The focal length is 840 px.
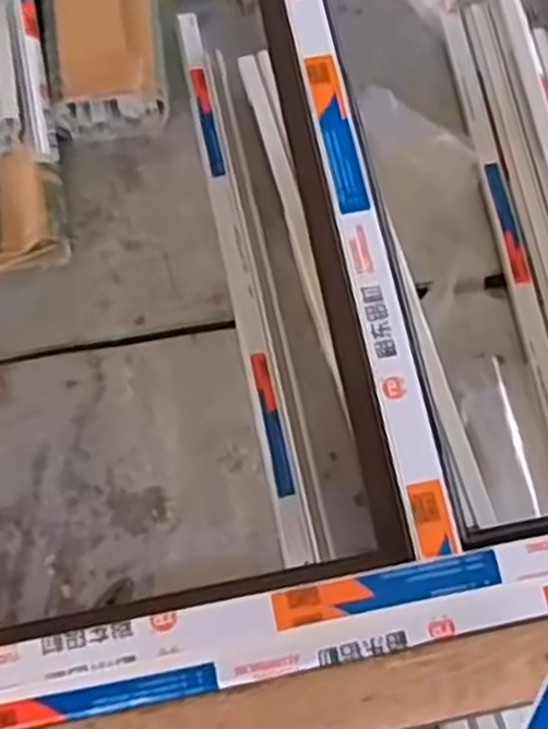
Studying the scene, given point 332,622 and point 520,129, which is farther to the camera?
point 520,129

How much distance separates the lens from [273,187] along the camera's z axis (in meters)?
0.960

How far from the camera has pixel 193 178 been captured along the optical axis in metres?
0.994

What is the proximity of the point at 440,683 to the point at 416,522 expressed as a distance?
0.121 meters

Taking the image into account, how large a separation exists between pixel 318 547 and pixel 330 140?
38.3 centimetres

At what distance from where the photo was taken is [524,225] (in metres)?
0.926

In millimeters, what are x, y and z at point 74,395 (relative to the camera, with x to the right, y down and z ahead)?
(-208, 34, 903)

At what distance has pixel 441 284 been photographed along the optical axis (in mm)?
941

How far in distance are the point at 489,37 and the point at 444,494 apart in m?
0.685

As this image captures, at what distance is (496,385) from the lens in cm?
85.6

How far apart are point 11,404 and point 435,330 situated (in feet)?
1.514

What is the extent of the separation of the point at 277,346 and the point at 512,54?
0.469 metres

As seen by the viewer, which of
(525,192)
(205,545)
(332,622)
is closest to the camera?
(332,622)

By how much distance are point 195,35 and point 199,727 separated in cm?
80.6

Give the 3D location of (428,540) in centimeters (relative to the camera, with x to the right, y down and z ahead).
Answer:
(10.5, 12.0, 56.4)

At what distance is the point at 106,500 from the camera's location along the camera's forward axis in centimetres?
86.4

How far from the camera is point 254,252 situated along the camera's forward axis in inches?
36.94

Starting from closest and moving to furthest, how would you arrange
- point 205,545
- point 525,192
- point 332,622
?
1. point 332,622
2. point 205,545
3. point 525,192

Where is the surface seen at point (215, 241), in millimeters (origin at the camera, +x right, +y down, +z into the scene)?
(-64, -139, 964)

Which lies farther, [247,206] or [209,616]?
[247,206]

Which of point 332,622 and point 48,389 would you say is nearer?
point 332,622

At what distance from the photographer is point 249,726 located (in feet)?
1.940

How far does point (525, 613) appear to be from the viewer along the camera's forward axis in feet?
1.799
